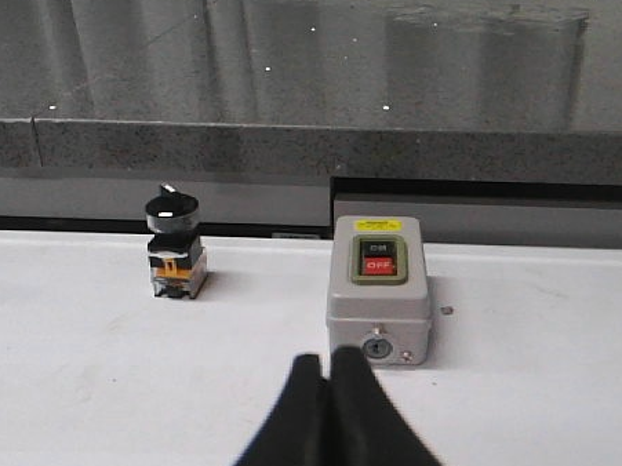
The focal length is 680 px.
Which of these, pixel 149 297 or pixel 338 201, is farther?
pixel 338 201

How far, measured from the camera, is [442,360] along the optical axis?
40.5 centimetres

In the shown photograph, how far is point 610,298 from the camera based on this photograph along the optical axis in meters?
0.461

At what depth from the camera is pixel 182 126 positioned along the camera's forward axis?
1.639 ft

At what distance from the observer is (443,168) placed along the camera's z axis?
0.492 meters

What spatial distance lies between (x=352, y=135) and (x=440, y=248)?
0.114 meters

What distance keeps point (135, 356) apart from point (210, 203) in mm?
164

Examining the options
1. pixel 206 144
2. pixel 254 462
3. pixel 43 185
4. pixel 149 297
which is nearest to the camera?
pixel 254 462

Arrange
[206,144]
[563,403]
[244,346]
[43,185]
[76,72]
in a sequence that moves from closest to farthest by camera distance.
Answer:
[563,403] → [244,346] → [206,144] → [43,185] → [76,72]

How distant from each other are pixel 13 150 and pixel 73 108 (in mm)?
55

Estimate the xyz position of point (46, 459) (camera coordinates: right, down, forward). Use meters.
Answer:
(-0.131, 0.112, 0.344)

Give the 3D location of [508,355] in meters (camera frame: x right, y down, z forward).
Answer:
(0.118, 0.073, 0.408)

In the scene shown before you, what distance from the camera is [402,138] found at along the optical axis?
486mm

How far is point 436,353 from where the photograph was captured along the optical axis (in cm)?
41.1

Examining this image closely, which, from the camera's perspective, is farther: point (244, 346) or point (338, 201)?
point (338, 201)

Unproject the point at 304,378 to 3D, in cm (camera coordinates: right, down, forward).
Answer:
(-0.1, 2.1, 10.1)

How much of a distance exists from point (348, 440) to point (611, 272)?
0.459 metres

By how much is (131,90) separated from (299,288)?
0.791 feet

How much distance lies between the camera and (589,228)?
51.9 cm

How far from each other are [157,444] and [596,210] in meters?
0.357

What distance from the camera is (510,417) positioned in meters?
0.363

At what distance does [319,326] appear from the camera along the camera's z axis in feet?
1.438

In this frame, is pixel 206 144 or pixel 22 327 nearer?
pixel 22 327
